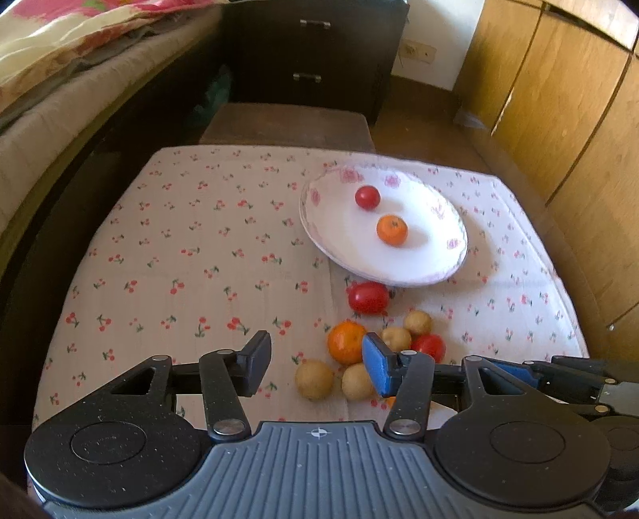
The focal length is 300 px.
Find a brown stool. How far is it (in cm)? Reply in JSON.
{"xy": [288, 124], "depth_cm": 45.6}
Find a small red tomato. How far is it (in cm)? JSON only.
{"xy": [368, 197], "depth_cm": 32.4}
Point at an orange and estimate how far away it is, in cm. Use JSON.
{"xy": [391, 230], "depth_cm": 29.7}
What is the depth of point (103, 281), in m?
0.233
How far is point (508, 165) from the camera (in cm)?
88.2
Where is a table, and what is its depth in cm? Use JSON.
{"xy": [180, 240], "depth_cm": 28.0}
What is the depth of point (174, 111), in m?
0.491
